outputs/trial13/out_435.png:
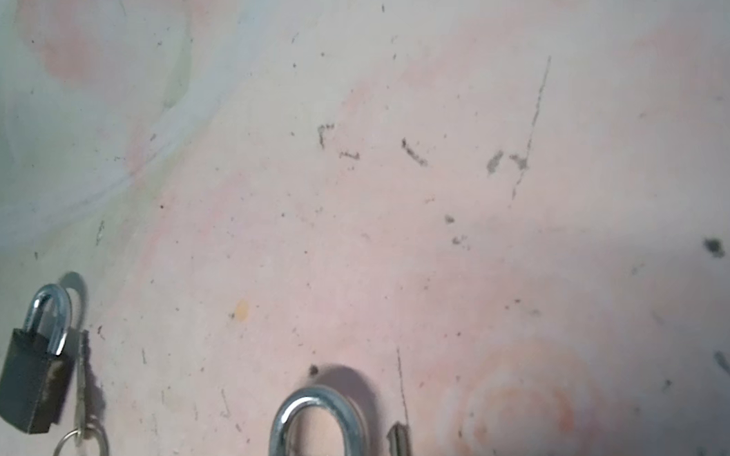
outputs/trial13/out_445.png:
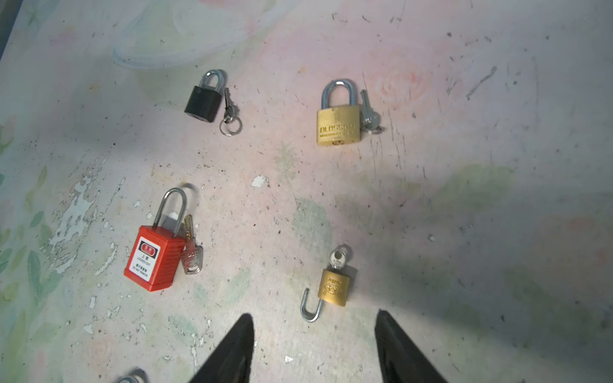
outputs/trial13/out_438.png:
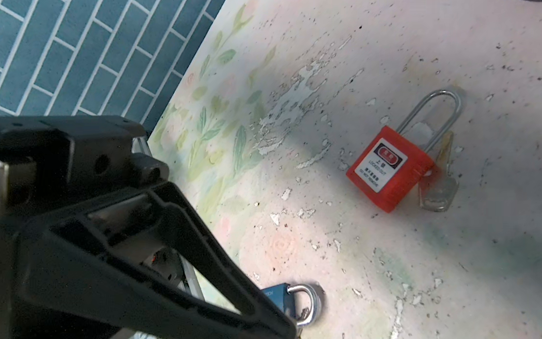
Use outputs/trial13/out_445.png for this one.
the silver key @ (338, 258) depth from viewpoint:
16.5 cm.
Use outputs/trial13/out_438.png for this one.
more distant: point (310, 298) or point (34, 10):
Point (34, 10).
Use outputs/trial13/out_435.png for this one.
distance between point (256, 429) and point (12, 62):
24.1 cm.
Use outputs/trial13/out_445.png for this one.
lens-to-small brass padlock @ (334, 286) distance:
15.6 cm.
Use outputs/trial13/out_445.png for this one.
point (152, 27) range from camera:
27.2 cm.
